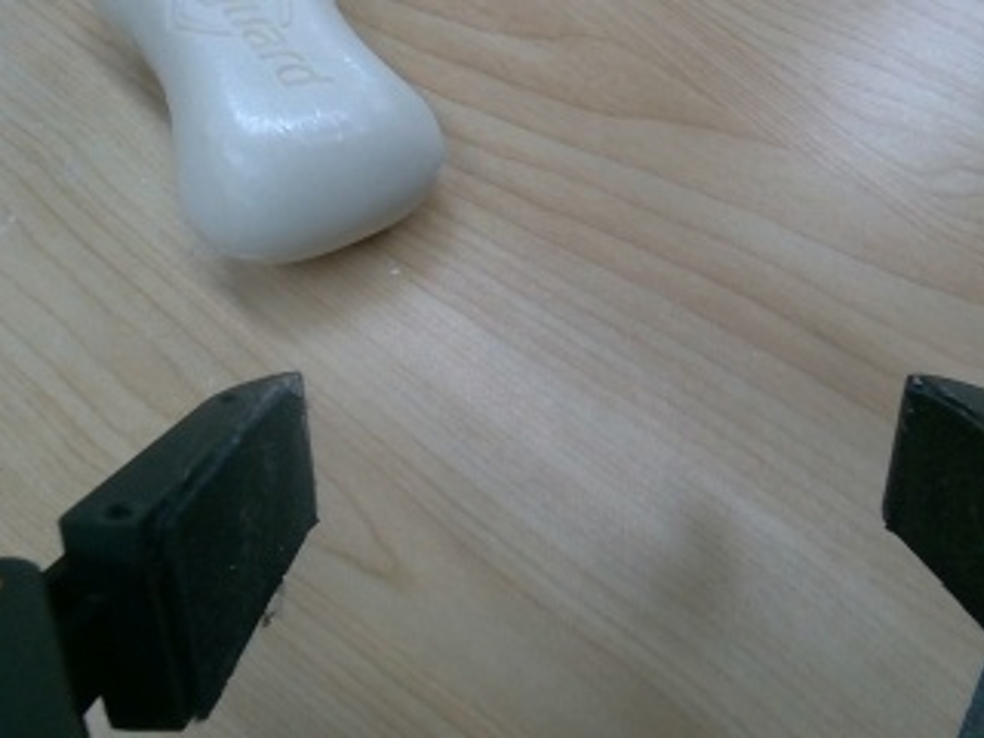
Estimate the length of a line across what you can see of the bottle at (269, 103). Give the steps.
Real size ≈ 4.0 cm
Endpoints: (174, 143), (376, 59)
Size in the image = √((376 - 174)² + (143 - 59)²) = 219 px
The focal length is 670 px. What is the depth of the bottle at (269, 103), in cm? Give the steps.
Depth = focal length · real size / size in the image = 670 · 4.0 / 219 = 12.2 cm
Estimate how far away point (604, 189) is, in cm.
15.4
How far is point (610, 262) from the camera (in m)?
0.15
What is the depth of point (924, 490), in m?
0.09
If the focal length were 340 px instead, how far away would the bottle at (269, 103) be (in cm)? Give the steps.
Depth = focal length · real size / size in the image = 340 · 4.0 / 219 = 6.2 cm
